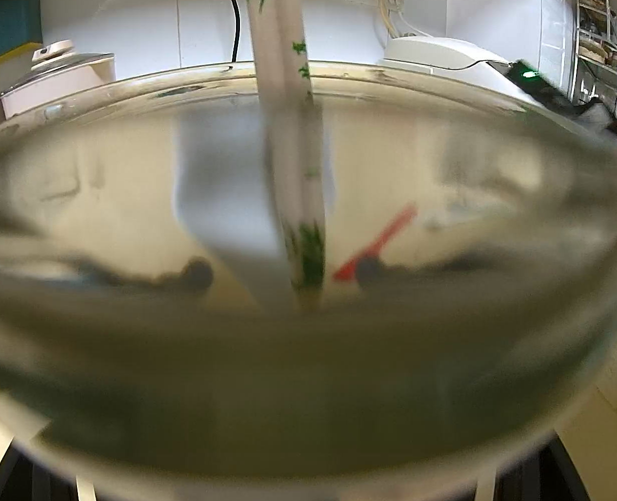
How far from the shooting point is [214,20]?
39.2 cm

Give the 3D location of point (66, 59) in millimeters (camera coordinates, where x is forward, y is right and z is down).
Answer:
(229, -285, -238)

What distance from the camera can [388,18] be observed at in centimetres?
52.0

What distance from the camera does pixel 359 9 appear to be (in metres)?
0.49

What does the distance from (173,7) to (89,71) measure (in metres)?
0.22

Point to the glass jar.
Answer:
(283,371)

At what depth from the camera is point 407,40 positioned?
0.45 metres

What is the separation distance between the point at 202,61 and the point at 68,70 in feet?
0.85

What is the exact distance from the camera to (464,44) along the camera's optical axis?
1.299 feet

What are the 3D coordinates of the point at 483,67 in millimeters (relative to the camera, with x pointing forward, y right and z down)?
(350, 272, -278)

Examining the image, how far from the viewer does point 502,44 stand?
0.50m

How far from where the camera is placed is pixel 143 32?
345 millimetres

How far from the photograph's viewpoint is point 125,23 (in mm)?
321
